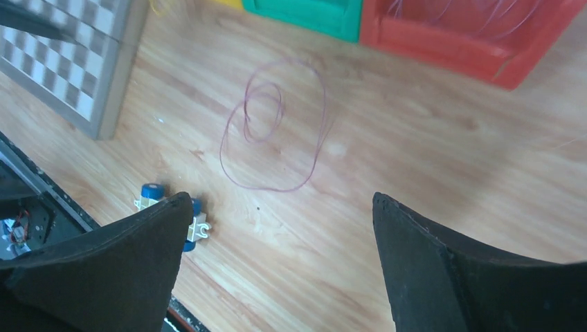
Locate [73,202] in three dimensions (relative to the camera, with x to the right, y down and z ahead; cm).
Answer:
(-36.7, 6.4, 49.8)

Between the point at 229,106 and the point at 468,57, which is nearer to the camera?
the point at 468,57

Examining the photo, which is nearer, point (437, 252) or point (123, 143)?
point (437, 252)

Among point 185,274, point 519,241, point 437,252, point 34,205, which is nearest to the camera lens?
point 437,252

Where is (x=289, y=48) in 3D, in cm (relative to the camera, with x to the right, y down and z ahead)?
(-0.2, -12.1, 30.8)

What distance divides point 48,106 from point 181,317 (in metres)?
0.38

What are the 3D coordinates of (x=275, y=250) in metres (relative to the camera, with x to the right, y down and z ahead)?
(-0.017, 0.097, 0.337)

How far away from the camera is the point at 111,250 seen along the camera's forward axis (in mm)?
83

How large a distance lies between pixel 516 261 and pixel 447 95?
0.22 meters

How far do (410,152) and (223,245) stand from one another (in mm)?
242

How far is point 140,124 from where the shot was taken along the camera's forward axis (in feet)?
1.34

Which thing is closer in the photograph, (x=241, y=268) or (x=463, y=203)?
(x=463, y=203)

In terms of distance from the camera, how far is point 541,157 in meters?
0.23

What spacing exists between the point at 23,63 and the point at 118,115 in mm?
210

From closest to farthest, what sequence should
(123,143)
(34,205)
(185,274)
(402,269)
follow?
(402,269)
(185,274)
(123,143)
(34,205)

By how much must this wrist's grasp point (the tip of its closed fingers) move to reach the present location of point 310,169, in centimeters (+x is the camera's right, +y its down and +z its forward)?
(2.7, -1.3, 16.1)

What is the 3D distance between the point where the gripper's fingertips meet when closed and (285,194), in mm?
176

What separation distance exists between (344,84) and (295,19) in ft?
0.24

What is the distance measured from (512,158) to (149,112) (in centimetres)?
40.8

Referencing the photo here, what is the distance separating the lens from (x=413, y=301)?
0.10 metres

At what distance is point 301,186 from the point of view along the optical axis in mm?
316

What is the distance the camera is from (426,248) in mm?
87

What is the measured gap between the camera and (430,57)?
22.6 centimetres

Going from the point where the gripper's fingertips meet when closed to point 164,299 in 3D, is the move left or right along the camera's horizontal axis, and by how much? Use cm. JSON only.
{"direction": "left", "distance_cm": 4.4}

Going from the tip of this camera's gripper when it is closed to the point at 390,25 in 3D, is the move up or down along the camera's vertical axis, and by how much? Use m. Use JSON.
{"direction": "up", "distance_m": 0.123}

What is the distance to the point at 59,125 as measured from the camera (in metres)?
0.49

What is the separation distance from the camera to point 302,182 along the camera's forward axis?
1.035 ft
